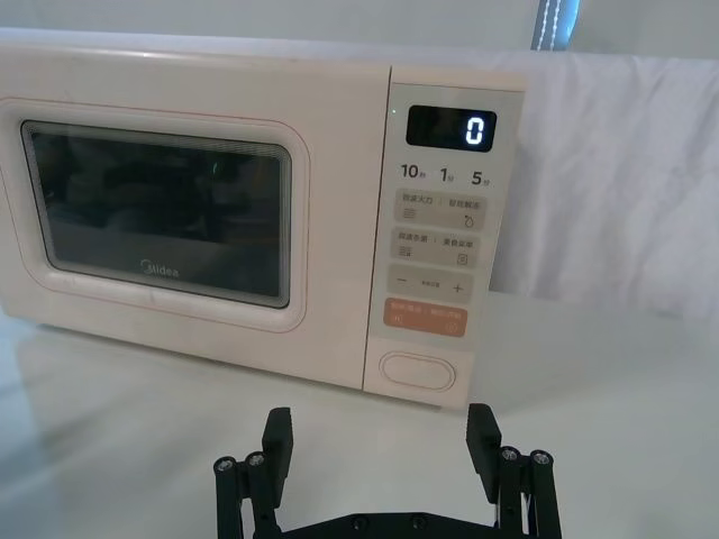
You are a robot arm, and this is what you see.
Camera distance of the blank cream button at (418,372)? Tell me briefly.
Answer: It's about 13.3 in away.
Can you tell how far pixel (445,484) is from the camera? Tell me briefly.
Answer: 11.6 in.
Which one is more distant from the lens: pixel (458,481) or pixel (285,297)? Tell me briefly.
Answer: Pixel (285,297) is further.
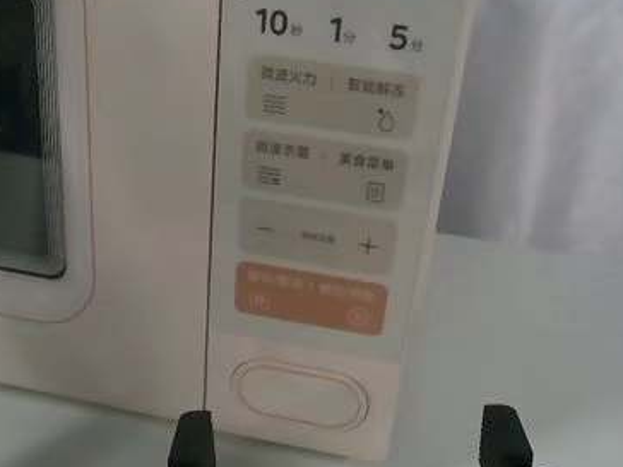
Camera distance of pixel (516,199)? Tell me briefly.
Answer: It's about 24.1 in away.
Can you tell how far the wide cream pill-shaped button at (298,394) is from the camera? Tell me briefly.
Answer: 11.2 in.
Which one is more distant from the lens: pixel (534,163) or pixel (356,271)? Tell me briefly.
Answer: Pixel (534,163) is further.
